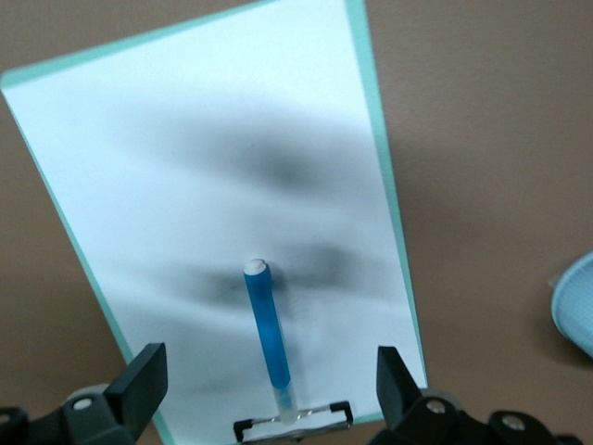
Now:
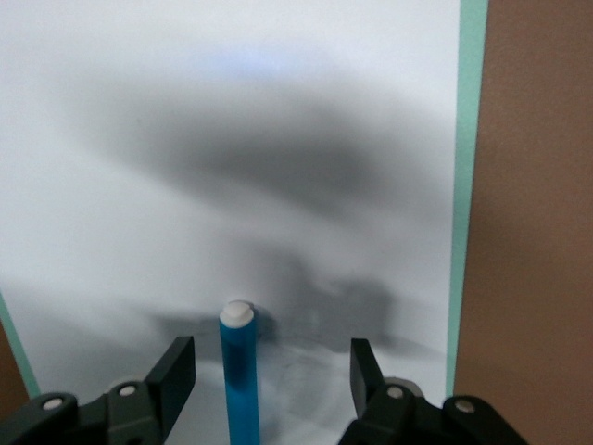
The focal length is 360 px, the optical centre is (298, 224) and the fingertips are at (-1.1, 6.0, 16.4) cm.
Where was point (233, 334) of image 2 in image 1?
[253, 280]
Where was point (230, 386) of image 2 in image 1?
[257, 316]
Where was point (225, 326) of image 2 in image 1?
[247, 275]
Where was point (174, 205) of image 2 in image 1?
[201, 197]
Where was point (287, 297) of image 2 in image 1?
[286, 254]
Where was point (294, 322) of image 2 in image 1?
[293, 270]
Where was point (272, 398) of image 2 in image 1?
[289, 324]
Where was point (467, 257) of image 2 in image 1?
[403, 225]
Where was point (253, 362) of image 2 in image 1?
[271, 299]
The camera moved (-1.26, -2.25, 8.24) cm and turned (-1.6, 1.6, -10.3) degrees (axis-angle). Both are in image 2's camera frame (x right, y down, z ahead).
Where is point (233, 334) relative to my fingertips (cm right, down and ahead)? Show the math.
Match in image 1: (253, 280)
Lens distortion: small
Without the rotation = (253, 280) rotated by (1.6, -1.6, 10.3) degrees = (235, 260)
Disparity in y = 260 - 334 = -74 px
Pixels from centre = 260 - 224 = 36 px
Depth = (focal length * move down - pixels from centre * move ahead) / disparity = (360 * (-2.25) - 36 * 8.24) / (-74) = (-810 - 296.64) / (-74) = -1106.64 / (-74) = 15.0 cm
Right of the camera = (x - centre x) * depth / focal length = (233 - 298) * 15.0 / 360 = -2.7 cm
Down from the camera = (y - centre y) * depth / focal length = (334 - 224) * 15.0 / 360 = 4.6 cm
Offset = (right, down, depth) - fingertips = (-2.7, 4.6, 15.0) - (-1.1, 6.0, 16.4) = (-1.6, -1.4, -1.4) cm
Between the fingers? maybe
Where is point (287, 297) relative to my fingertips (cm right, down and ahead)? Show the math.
Match in image 1: (286, 254)
Lens distortion: small
Without the rotation = (286, 254) rotated by (1.6, -1.6, 10.3) degrees = (272, 240)
Disparity in y = 240 - 297 = -57 px
Pixels from centre = 240 - 224 = 16 px
Depth = (focal length * move down - pixels from centre * move ahead) / disparity = (360 * (-2.25) - 16 * 8.24) / (-57) = (-810 - 131.84) / (-57) = -941.84 / (-57) = 16.5 cm
Right of the camera = (x - centre x) * depth / focal length = (287 - 298) * 16.5 / 360 = -0.5 cm
Down from the camera = (y - centre y) * depth / focal length = (297 - 224) * 16.5 / 360 = 3.3 cm
Offset = (right, down, depth) - fingertips = (-0.5, 3.3, 16.5) - (-1.1, 6.0, 16.4) = (0.6, -2.7, 0.1) cm
Between the fingers? no
